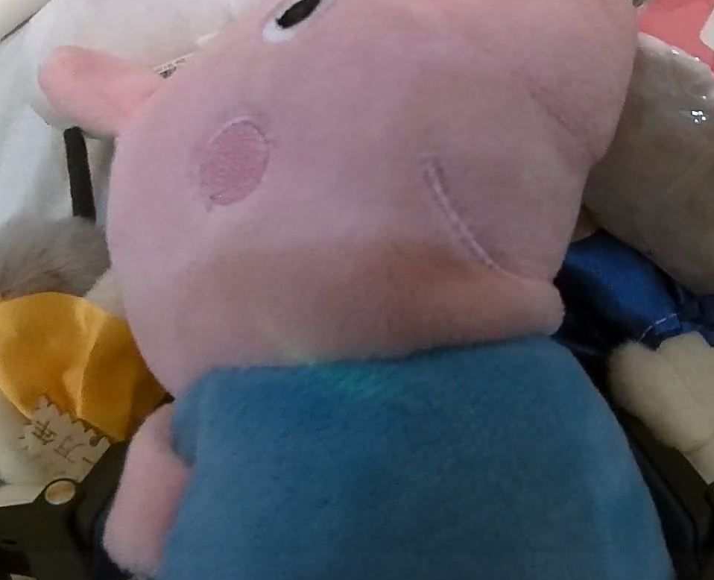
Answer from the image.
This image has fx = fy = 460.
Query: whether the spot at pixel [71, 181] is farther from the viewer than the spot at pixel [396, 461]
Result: Yes.
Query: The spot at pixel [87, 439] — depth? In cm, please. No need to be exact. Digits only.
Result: 8
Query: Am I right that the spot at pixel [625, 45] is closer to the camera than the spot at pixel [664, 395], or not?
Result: Yes.
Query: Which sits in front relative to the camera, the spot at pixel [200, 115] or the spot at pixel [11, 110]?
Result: spot at pixel [200, 115]
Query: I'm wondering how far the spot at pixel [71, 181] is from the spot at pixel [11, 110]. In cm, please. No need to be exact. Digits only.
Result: 11
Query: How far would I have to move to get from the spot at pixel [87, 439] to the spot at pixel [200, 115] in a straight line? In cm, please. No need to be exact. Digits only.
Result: 7
